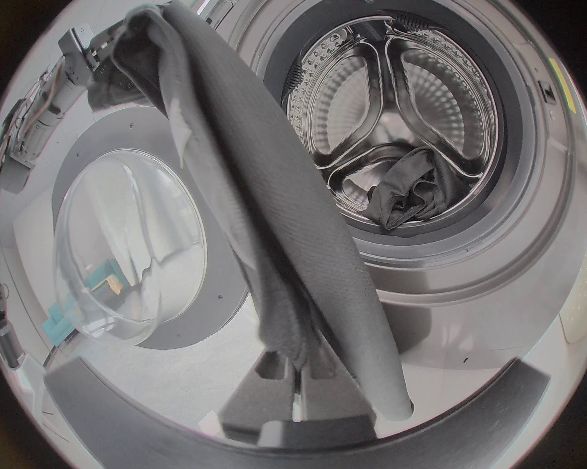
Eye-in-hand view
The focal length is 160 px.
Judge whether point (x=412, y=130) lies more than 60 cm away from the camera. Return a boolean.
False
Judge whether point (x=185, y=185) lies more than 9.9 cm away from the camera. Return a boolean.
True
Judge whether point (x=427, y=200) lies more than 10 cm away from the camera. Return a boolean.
True
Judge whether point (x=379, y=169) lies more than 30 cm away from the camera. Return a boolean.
True
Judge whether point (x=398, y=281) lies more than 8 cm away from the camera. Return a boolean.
True
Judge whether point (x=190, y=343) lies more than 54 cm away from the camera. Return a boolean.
False
